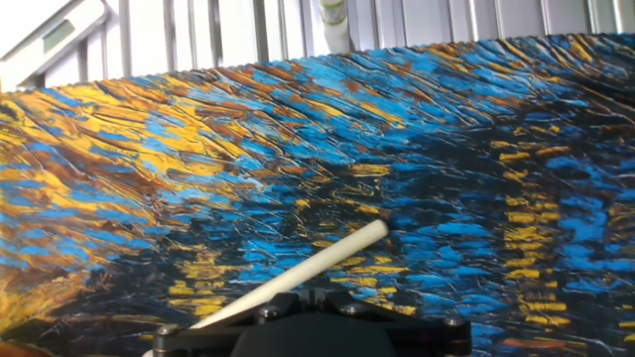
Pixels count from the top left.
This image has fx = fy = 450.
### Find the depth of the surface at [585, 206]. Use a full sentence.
The surface at [585, 206] sits 36.3 centimetres from the camera.

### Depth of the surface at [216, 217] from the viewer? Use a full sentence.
Along the camera's viewing axis, the surface at [216, 217] is 37.5 centimetres out.

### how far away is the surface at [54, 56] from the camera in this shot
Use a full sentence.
The distance from the camera to the surface at [54, 56] is 38.5 centimetres.

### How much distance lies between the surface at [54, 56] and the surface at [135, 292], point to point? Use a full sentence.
A straight line from the surface at [54, 56] to the surface at [135, 292] would be 21.2 centimetres long.

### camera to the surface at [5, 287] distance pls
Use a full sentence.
The camera depth at the surface at [5, 287] is 37.5 centimetres.

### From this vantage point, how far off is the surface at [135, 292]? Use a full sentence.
The camera depth at the surface at [135, 292] is 37.3 centimetres.

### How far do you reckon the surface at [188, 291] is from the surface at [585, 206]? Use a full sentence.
Measured in 3D, the distance from the surface at [188, 291] to the surface at [585, 206] is 33.1 centimetres.

